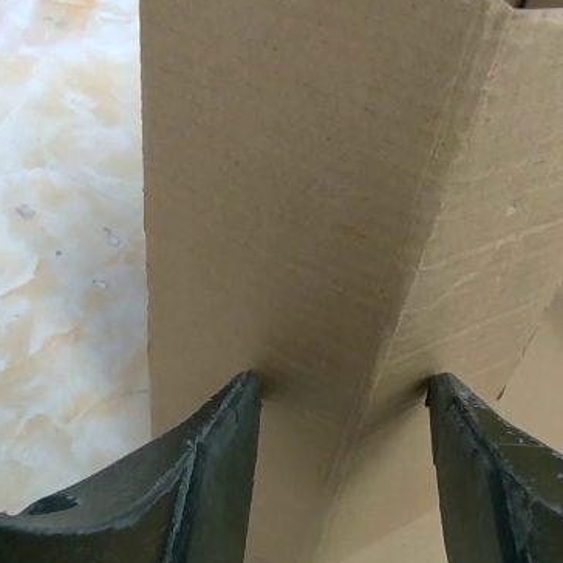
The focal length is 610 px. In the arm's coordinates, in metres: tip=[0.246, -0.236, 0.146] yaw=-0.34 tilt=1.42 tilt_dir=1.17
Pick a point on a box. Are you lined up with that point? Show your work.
Box: at (382, 147)
Where the gripper would land if it went straight down: (352, 389)
Offset right in the image ≈ -0.018 m, ignoring height (the point only appears right of the landing spot because of the viewpoint)
Offset up in the image ≈ 0.018 m
Image right, in the arm's axes = (cos(yaw), sin(yaw)) = (cos(-0.34), sin(-0.34)) = (0.943, -0.333)
Image up, in the arm's axes = (-sin(yaw), cos(yaw)) = (0.333, 0.943)
Move = offset right × image right + offset up × image up = -0.018 × (0.943, -0.333) + 0.018 × (0.333, 0.943) = (-0.011, 0.023) m
New position = tip + move = (0.246, -0.236) + (-0.011, 0.023) = (0.235, -0.213) m
Distance to move = √((-0.011)² + 0.023²) = 0.025 m
Lined up (within 0.02 m)? 0.025 ≥ 0.02, so no
